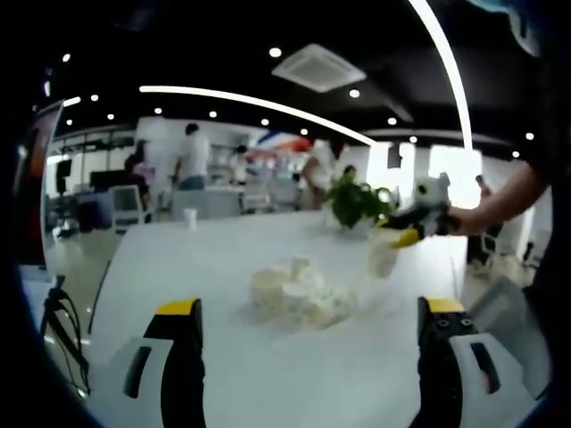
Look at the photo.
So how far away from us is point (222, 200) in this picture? approximately 111.3 centimeters
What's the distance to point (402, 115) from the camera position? approximately 356.1 centimeters
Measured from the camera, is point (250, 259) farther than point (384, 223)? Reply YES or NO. YES
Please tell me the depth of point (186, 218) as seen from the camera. approximately 81.8 centimeters
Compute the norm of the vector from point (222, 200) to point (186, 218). approximately 32.3 centimeters
